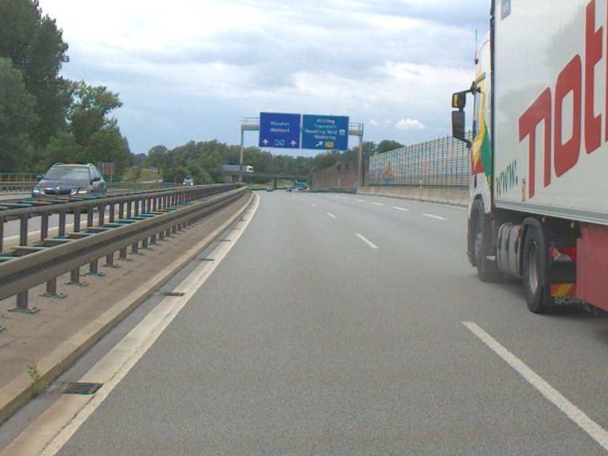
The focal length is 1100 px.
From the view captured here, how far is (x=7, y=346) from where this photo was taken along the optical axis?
9254 millimetres

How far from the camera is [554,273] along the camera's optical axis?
11.9m

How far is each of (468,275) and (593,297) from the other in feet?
22.4

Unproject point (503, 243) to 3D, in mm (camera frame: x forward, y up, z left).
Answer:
(14582, -185, -2642)

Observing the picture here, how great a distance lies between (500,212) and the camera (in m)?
14.8

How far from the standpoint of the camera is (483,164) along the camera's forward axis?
16.4 m

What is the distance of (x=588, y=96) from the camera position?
33.1 ft

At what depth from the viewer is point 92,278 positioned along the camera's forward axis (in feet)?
48.6

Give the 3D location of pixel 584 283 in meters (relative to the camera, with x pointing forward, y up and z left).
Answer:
(11.02, -0.52, -2.80)

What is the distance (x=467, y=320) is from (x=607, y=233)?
2630 millimetres

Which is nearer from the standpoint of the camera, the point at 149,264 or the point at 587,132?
the point at 587,132

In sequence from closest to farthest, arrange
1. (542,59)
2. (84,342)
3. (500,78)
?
(84,342) < (542,59) < (500,78)

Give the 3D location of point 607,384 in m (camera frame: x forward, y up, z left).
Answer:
(8.41, -1.13, -2.31)

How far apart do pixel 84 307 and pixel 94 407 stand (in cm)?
460

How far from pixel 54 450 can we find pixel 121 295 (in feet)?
23.3

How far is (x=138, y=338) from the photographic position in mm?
10773

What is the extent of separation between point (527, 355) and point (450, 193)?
57.8m

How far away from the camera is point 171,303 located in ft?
44.9

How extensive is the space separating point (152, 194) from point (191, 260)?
11.7 m

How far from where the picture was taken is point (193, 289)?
1535cm

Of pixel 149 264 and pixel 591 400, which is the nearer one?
pixel 591 400

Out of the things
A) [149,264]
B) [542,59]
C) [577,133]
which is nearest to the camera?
[577,133]

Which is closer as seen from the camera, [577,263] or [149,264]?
[577,263]
